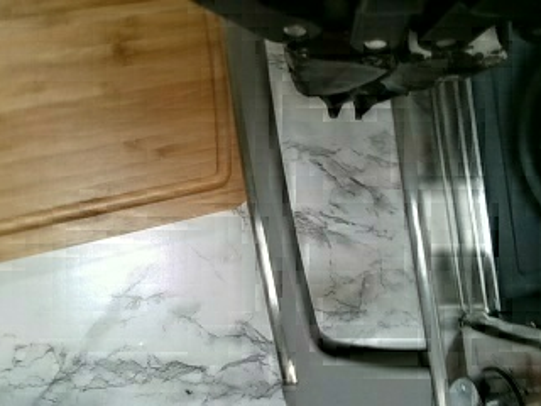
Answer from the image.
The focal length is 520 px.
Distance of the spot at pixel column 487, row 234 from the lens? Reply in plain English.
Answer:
334 millimeters or so.
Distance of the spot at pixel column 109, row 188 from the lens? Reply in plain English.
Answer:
311 millimeters or so.
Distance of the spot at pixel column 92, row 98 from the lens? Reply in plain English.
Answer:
308 millimeters or so.
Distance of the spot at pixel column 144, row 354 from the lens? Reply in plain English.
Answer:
334 millimeters or so.
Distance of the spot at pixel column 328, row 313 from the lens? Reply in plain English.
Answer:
360 millimeters or so.
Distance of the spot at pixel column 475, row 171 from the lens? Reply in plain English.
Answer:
333 millimeters or so.
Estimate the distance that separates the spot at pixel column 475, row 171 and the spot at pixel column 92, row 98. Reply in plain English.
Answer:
Just about 240 millimeters.
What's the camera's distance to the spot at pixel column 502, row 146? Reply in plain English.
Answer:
The spot at pixel column 502, row 146 sits about 346 millimeters away.
